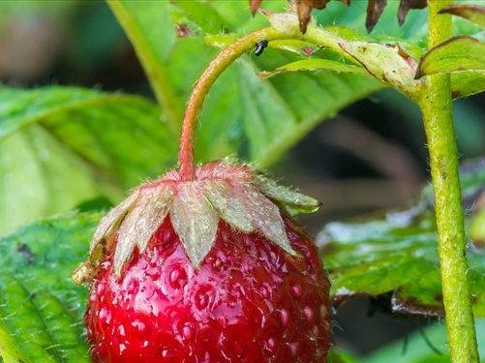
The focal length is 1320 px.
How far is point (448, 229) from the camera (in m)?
0.10
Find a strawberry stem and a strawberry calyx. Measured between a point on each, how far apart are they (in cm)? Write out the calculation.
Strawberry stem: pixel (208, 83), depth: about 10.1 cm
Strawberry calyx: pixel (195, 213), depth: about 10.0 cm
Offset in the image plane: about 1.0 cm
Depth offset = 10.1 - 10.0 = 0.1 cm
Distance = sqrt(offset in the image plane^2 + depth offset^2) = sqrt(1.0^2 + 0.1^2) = 1.0 cm
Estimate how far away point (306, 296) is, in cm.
10.2
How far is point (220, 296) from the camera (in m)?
0.10
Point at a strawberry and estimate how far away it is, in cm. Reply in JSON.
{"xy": [208, 321], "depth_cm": 9.8}
